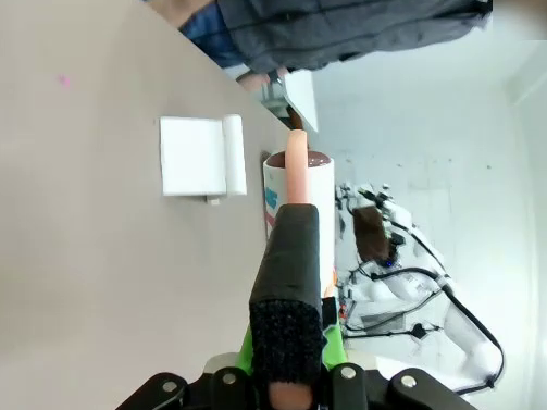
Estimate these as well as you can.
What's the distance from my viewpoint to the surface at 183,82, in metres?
around 0.566 m
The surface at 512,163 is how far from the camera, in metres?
around 3.407 m
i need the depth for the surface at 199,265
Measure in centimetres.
around 56.6 cm
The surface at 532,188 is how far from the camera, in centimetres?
around 323.4 cm
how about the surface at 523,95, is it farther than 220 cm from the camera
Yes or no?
yes
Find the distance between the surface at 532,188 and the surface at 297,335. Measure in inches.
around 157.7 in
